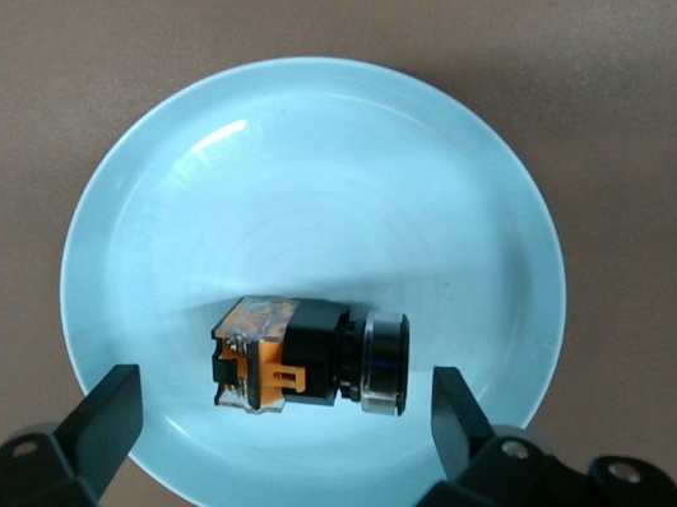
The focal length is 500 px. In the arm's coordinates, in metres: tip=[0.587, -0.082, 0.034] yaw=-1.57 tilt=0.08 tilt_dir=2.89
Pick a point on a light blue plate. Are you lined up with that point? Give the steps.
Light blue plate: pixel (314, 163)
Going straight down, the gripper lands at: (287, 387)
Error right in the picture: about 0.009 m
Error up in the picture: about 0.074 m
Picture right, in the arm's axes = (cos(yaw), sin(yaw)) = (cos(-1.57), sin(-1.57)) = (0.001, -1.000)
Picture up, in the arm's axes = (-sin(yaw), cos(yaw)) = (1.000, 0.001)
Move = error right * picture right + error up * picture up = 0.009 * (0.001, -1.000) + 0.074 * (1.000, 0.001) = (0.074, -0.009) m
Target = tip + move = (0.587, -0.082) + (0.074, -0.009) = (0.661, -0.091) m
Distance to move = sqrt(0.074^2 + (-0.009)^2) = 0.075 m
Lined up (within 0.02 m)? 0.075 >= 0.02, so no
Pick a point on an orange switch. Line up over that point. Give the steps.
Orange switch: pixel (311, 356)
Going straight down, the gripper lands at: (287, 387)
Error right in the picture: about 0.008 m
Error up in the picture: about 0.012 m
Picture right, in the arm's axes = (cos(yaw), sin(yaw)) = (cos(-1.57), sin(-1.57)) = (0.001, -1.000)
Picture up, in the arm's axes = (-sin(yaw), cos(yaw)) = (1.000, 0.001)
Move = error right * picture right + error up * picture up = 0.008 * (0.001, -1.000) + 0.012 * (1.000, 0.001) = (0.012, -0.008) m
Target = tip + move = (0.587, -0.082) + (0.012, -0.008) = (0.599, -0.090) m
Distance to move = sqrt(0.012^2 + (-0.008)^2) = 0.014 m
Already lined up (within 0.02 m)? 0.014 < 0.02, so yes
